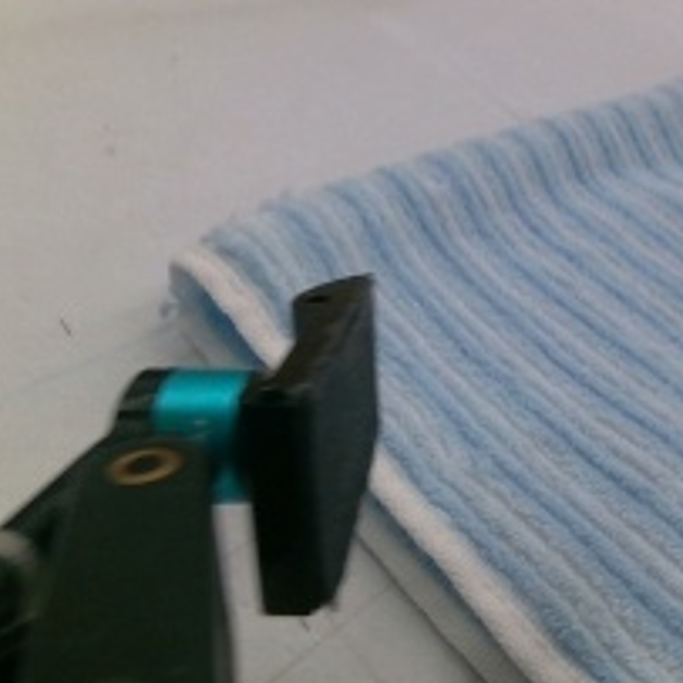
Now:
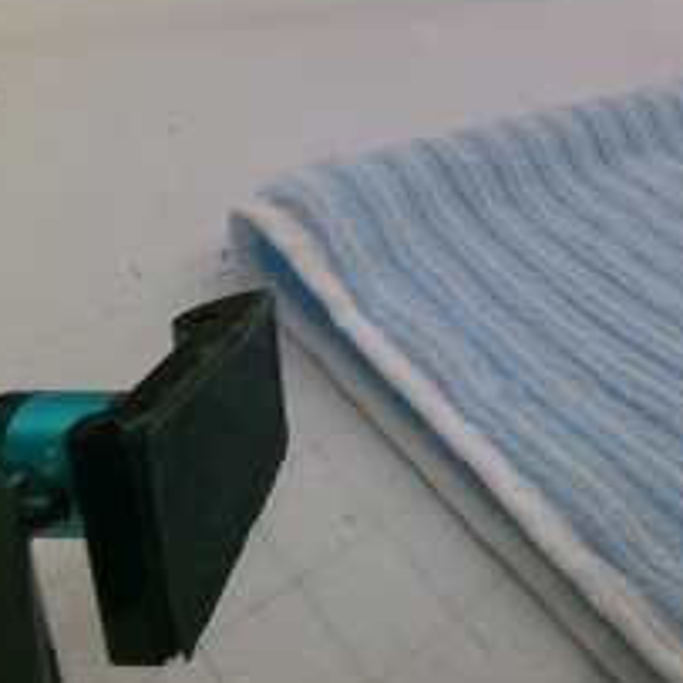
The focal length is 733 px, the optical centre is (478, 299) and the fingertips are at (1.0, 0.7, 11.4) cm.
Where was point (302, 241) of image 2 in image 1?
[250, 301]
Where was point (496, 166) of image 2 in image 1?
[465, 194]
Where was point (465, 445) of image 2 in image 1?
[432, 538]
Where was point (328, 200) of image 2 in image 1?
[279, 248]
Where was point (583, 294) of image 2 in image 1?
[558, 341]
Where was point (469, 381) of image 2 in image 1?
[434, 456]
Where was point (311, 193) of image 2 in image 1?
[260, 241]
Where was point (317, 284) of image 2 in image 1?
[266, 351]
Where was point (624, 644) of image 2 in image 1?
out of view
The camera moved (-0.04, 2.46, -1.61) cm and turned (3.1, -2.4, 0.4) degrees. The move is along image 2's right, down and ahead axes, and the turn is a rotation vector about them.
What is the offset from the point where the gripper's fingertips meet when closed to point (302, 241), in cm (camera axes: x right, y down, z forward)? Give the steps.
Match in image 1: (250, 301)
Lens distortion: small
Corrected for the turn = (250, 301) rotated by (-3.1, 2.4, -0.4) degrees = (283, 342)
Disparity in y = 342 - 241 = 101 px
Pixels from centre = 342 - 299 = 43 px
Depth = (focal length * move down - pixels from centre * move ahead) / disparity = (733 * 2.46 - 43 * (-1.61)) / 101 = (1803.18 - (-69.23)) / 101 = 1872.41 / 101 = 18.5 cm
Right of the camera = (x - centre x) * depth / focal length = (302 - 478) * 18.5 / 733 = -4.4 cm
Down from the camera = (y - centre y) * depth / focal length = (241 - 299) * 18.5 / 733 = -1.5 cm
From the fingertips = (right, down, depth) - fingertips = (-4.4, -1.5, 18.5) - (1.0, 0.7, 11.4) = (-5.4, -2.2, 7.1) cm
Between the fingers? no
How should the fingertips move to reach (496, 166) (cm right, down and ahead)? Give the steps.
Match in image 1: (465, 194)
Lens distortion: small
Corrected for the turn = (465, 194) rotated by (-3.1, 2.4, -0.4) degrees = (495, 234)
Disparity in y = 234 - 166 = 68 px
Pixels from centre = 234 - 299 = -65 px
Depth = (focal length * move down - pixels from centre * move ahead) / disparity = (733 * 2.46 - (-65) * (-1.61)) / 68 = (1803.18 - 104.65) / 68 = 1698.53 / 68 = 25.0 cm
Right of the camera = (x - centre x) * depth / focal length = (496 - 478) * 25.0 / 733 = 0.6 cm
Down from the camera = (y - centre y) * depth / focal length = (166 - 299) * 25.0 / 733 = -4.5 cm
From the fingertips = (right, down, depth) - fingertips = (0.6, -4.5, 25.0) - (1.0, 0.7, 11.4) = (-0.4, -5.2, 13.6) cm
Between the fingers? no
